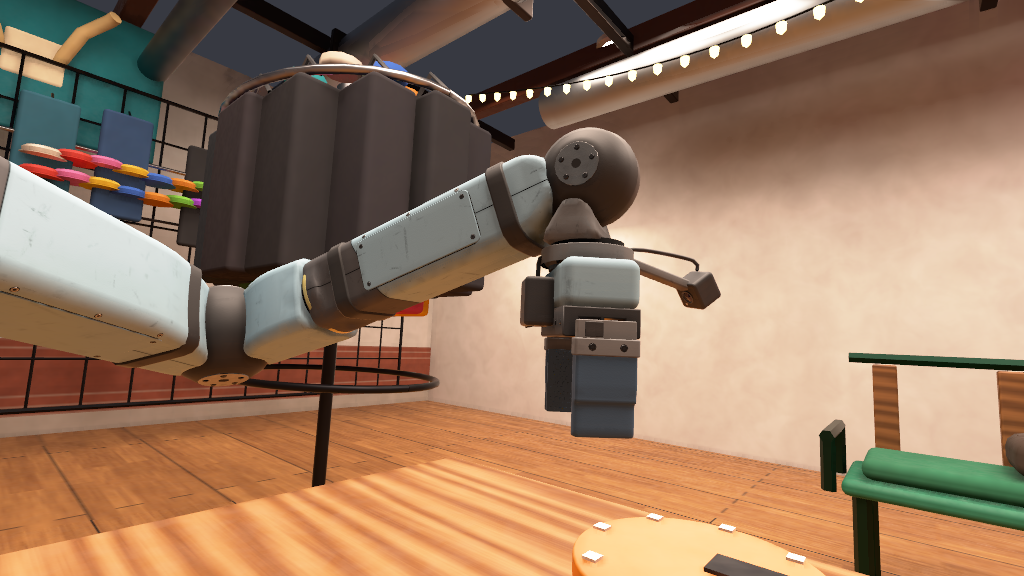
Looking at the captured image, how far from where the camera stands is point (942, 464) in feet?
6.641

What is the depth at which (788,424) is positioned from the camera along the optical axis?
4573 millimetres

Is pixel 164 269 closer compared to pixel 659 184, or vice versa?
pixel 164 269

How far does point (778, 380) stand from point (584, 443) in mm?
2075

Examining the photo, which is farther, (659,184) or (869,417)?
(659,184)

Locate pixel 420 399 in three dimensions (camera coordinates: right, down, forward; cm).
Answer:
(-154.4, 188.2, 789.2)

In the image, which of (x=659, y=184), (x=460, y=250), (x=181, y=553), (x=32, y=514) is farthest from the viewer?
(x=659, y=184)

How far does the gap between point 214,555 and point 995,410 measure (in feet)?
17.172

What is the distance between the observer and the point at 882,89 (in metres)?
4.393

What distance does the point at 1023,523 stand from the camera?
1696 millimetres

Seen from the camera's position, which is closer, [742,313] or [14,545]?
[14,545]

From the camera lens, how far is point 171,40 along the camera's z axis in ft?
12.772

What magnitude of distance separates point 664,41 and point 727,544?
482.3 cm

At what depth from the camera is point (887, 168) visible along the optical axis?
4.301 m

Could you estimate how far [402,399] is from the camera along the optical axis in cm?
761.3

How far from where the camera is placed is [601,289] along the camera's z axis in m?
0.308

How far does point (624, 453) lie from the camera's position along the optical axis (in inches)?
186.66

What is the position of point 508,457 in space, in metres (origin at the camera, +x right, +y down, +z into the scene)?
(-0.033, 1.583, 4.368)

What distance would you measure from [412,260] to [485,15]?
3.904 m

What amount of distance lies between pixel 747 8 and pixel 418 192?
361.3 cm

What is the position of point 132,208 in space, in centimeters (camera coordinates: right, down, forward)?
(-340.7, -71.4, 419.8)

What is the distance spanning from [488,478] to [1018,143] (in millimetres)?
5181

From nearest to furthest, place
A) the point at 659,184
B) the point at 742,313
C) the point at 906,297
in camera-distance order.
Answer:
the point at 906,297, the point at 742,313, the point at 659,184
